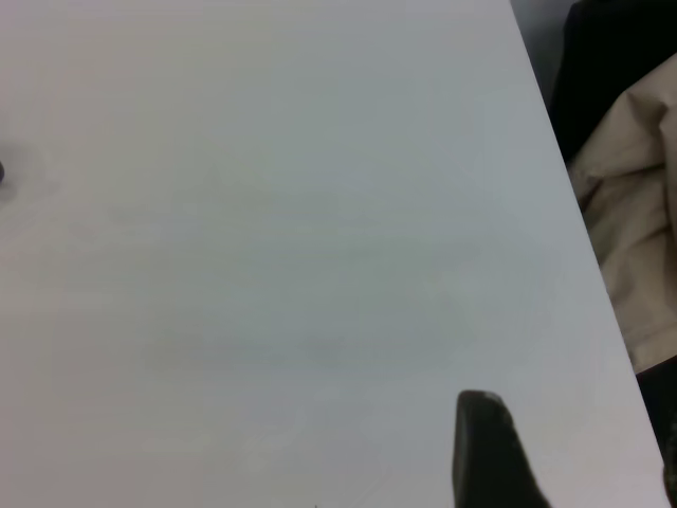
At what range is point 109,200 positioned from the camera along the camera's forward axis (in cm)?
54.1

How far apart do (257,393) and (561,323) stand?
243 millimetres

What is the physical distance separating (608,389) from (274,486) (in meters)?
0.256

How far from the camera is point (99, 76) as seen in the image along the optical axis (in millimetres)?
607

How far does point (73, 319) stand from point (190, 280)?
0.091 meters

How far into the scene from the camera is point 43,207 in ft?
1.770

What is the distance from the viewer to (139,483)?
17.26 inches

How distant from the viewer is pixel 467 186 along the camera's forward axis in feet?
1.883

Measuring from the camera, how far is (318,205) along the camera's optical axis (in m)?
0.556

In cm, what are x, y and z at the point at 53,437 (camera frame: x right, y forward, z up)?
(-19.4, 45.0, -12.4)

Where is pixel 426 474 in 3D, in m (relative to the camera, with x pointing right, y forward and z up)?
(0.065, 0.449, -0.149)

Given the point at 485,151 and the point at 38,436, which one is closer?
the point at 38,436

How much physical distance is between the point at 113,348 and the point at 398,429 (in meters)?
0.219

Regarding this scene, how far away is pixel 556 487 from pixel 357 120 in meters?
0.354

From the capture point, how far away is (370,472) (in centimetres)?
44.8

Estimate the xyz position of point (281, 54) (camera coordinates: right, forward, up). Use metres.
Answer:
(-0.050, 0.640, 0.203)

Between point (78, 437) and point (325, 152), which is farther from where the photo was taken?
point (325, 152)

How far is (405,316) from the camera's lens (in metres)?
0.509

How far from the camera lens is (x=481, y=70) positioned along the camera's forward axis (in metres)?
0.645

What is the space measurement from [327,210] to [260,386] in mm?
165
